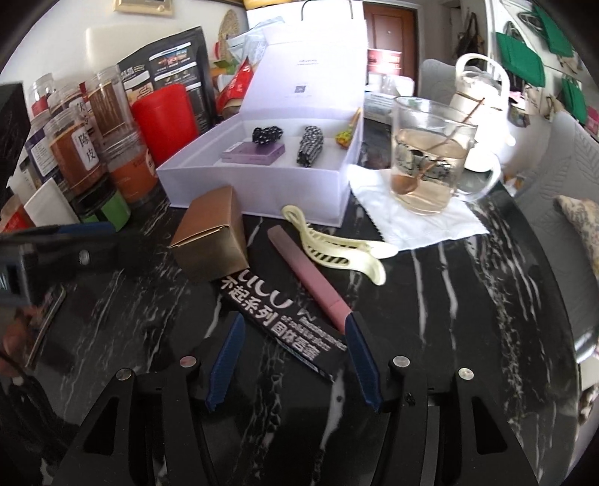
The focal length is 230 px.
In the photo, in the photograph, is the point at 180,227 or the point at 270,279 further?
the point at 270,279

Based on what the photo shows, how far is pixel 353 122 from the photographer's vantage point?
1.006 feet

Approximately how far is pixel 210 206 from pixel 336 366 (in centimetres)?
14.5

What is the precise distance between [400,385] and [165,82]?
1.741 feet

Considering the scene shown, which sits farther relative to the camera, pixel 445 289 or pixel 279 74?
pixel 279 74

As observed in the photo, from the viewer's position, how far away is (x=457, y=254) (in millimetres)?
177

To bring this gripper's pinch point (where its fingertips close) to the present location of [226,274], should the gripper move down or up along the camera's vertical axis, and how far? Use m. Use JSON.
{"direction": "up", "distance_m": 0.023}

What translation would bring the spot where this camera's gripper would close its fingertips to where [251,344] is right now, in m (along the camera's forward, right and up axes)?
(0.019, -0.031, -0.025)

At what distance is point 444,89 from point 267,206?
2.535ft

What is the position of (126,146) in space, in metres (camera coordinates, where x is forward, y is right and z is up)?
(0.231, -0.235, 0.151)

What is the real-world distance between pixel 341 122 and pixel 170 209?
0.29 m

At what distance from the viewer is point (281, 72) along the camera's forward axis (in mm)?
344

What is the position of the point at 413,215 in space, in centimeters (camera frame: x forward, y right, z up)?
(21.2, 12.1, 4.0)

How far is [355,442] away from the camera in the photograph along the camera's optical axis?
98 mm

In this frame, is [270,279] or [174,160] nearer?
[270,279]

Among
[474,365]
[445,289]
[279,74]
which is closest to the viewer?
[474,365]

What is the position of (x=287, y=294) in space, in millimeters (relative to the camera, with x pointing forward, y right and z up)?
(172, -6, -30)

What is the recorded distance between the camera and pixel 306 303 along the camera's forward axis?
0.17 meters

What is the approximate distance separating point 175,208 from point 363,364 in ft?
0.93

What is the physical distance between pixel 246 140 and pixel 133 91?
0.27m

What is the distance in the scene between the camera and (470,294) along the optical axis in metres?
0.15

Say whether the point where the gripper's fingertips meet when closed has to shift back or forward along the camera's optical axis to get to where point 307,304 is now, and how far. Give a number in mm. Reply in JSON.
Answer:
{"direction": "forward", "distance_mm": 35}

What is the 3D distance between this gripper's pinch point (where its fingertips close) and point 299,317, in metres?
0.009

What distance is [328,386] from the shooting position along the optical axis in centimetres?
12.5

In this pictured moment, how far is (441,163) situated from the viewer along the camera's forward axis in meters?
0.16

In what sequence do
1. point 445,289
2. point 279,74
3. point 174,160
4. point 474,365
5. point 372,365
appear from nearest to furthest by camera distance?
point 372,365 → point 474,365 → point 445,289 → point 174,160 → point 279,74

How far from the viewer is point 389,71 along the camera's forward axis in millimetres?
365
